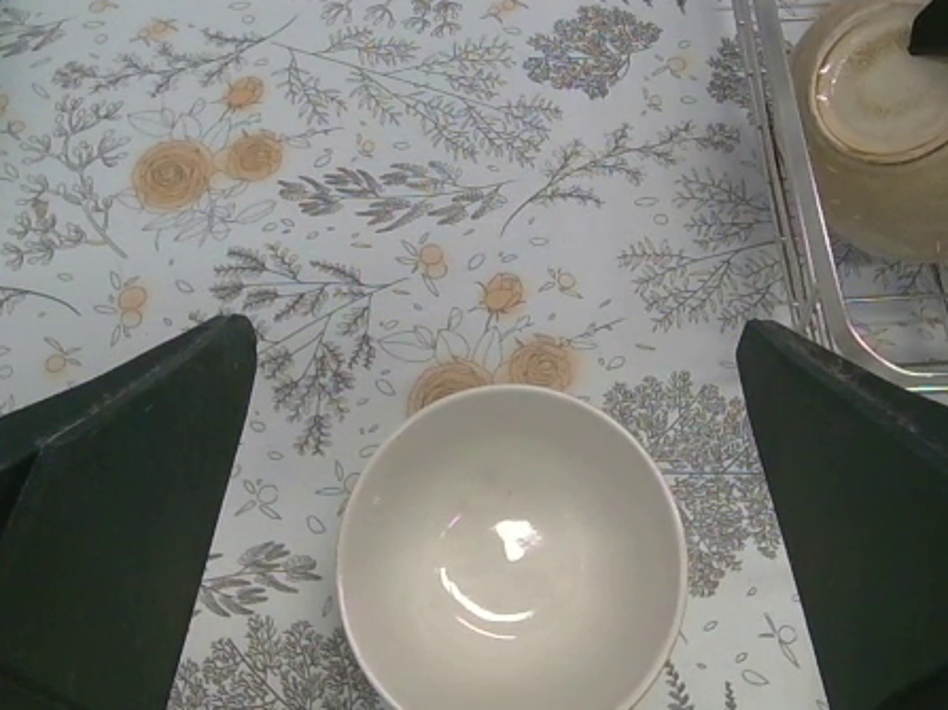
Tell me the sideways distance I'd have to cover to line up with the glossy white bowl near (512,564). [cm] right 0.5
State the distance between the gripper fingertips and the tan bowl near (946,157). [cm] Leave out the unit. 20.9
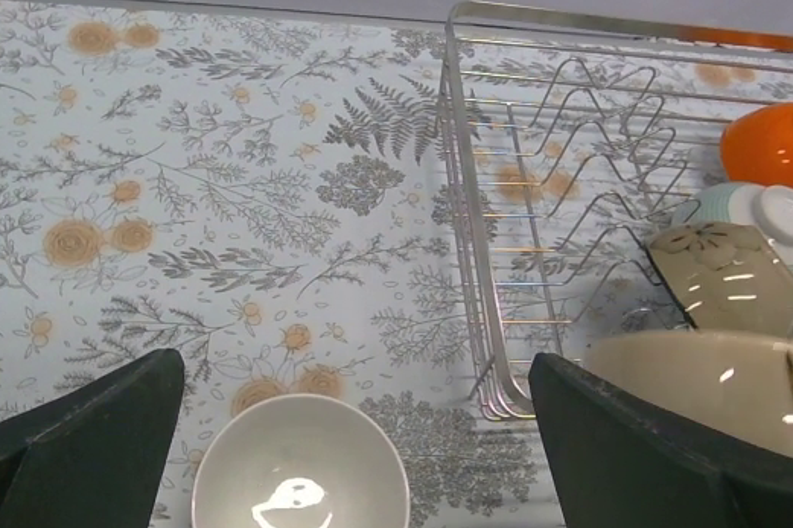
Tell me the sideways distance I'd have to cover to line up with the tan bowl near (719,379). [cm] right 12.1
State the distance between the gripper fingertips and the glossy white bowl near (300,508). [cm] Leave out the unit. 25.4
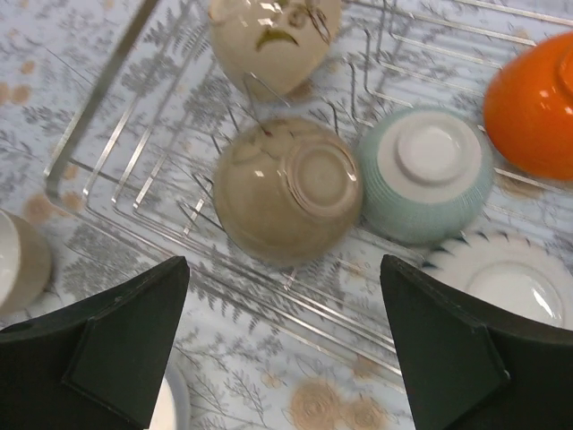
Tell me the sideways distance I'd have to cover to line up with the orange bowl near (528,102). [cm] right 17.2
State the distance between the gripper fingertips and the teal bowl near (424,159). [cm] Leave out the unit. 14.1
